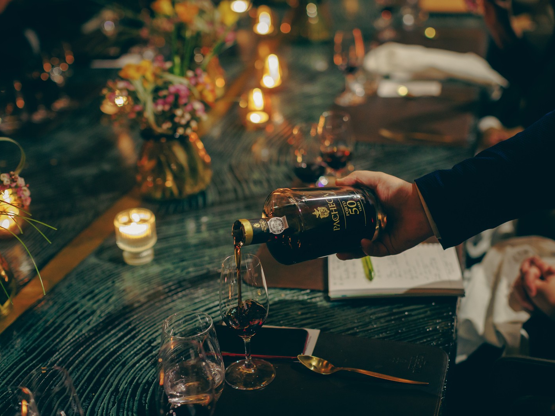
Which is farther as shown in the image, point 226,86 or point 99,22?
point 99,22

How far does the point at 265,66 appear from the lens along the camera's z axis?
2.22 m

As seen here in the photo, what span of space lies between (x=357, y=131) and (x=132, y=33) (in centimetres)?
123

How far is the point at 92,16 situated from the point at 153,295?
308 centimetres

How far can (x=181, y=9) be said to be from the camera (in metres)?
1.72

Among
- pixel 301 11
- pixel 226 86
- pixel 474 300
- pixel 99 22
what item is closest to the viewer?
pixel 474 300

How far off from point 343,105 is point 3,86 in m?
1.32

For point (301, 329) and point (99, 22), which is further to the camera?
point (99, 22)

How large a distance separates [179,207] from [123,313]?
0.48 m

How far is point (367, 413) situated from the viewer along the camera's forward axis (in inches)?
32.0

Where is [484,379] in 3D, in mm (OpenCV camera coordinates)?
(566, 471, 1342)

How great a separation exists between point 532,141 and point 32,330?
1137 millimetres

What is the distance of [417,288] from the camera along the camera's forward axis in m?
1.11

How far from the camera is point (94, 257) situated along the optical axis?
4.28 ft

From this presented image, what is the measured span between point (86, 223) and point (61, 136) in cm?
70

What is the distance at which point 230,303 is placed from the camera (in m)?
0.90

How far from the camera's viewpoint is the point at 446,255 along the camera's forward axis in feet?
3.98

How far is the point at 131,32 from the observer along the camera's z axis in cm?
234

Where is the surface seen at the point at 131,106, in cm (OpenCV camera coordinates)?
(-40, -28, 135)

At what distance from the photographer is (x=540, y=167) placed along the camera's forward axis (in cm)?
101

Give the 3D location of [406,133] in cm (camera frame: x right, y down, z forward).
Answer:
(49, -28, 185)

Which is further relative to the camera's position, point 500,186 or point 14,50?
point 14,50

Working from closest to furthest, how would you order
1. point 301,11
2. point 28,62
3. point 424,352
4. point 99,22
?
point 424,352 < point 28,62 < point 301,11 < point 99,22
